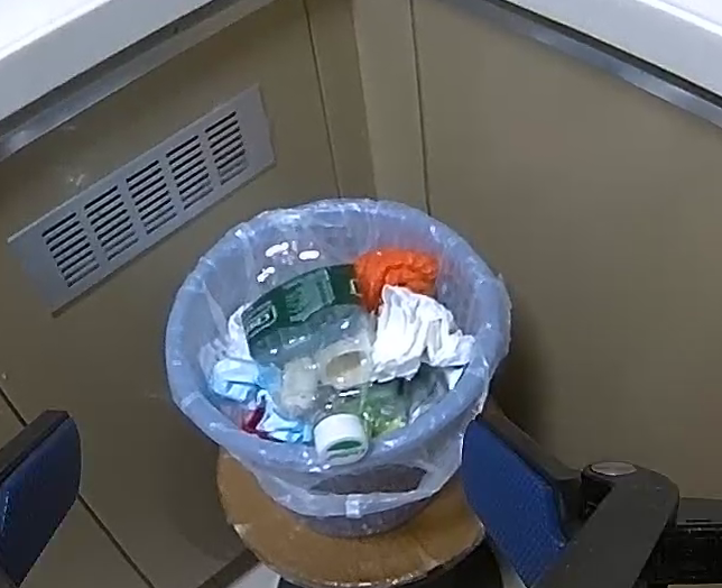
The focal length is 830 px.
farther of point (635, 541) and point (76, 127): Point (76, 127)
Euclidean point (227, 53)–point (635, 541): 23 in
viewer distance to point (703, 439): 25 in
point (227, 53) depth estimate: 24 in
measured depth of point (616, 181): 22 in
camera range to point (123, 6): 20 in
depth reading for point (343, 443): 20 in
spatial distance point (703, 439) to point (123, 6): 21 in
